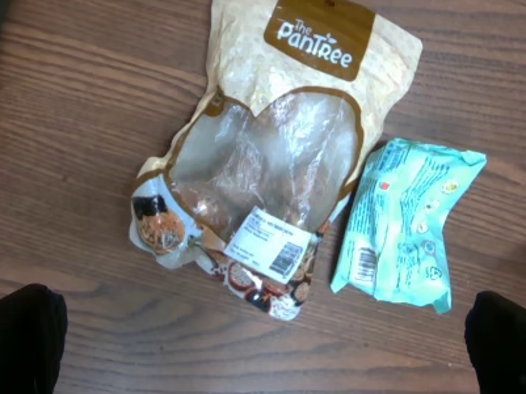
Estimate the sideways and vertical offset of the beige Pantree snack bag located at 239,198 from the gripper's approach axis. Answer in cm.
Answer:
left by 1.4 centimeters, then down by 7.2 centimeters
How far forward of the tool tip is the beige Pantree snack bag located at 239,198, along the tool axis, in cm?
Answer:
16.6 centimeters
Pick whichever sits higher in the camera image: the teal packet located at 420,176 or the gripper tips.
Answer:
the teal packet located at 420,176
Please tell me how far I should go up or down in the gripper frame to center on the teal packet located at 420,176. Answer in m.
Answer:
down by 0.063 meters
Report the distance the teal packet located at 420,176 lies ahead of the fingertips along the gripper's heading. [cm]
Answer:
18.1 centimeters
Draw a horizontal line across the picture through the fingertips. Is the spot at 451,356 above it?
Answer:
no
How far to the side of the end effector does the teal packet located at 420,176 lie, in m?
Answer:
right by 0.106 meters
